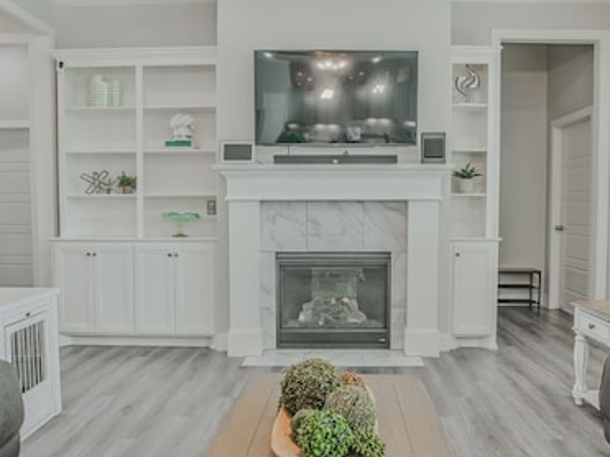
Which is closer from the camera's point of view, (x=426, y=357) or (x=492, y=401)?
(x=492, y=401)

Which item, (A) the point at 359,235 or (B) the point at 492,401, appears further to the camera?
(A) the point at 359,235

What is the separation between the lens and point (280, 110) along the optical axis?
3906mm

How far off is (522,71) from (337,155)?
3.09 meters

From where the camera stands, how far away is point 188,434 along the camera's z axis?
2594mm

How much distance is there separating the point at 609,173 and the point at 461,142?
135 cm

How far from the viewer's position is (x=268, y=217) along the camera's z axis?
13.1ft

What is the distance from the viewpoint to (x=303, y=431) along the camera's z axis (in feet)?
4.44

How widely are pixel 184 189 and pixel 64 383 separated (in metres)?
1.84

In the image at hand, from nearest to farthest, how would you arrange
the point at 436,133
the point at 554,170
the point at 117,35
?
the point at 436,133
the point at 117,35
the point at 554,170

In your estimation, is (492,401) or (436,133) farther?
(436,133)

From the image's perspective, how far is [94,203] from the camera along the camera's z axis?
464 centimetres

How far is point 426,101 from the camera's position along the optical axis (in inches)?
155

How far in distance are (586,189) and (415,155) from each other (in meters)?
2.22

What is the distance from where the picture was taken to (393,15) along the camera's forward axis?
155 inches

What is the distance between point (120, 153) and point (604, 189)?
14.1 feet

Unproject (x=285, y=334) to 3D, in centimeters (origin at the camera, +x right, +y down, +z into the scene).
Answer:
(-15, 85, 400)

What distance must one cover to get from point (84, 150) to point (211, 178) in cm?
109

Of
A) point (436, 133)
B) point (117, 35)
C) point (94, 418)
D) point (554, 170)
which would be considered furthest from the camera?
point (554, 170)

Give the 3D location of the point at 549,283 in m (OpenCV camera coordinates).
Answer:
(2.79, 0.63, 5.55)

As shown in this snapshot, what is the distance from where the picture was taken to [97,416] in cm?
286

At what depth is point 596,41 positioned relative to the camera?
4294 mm

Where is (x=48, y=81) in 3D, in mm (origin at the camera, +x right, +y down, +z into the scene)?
(-2196, -1266, 4447)
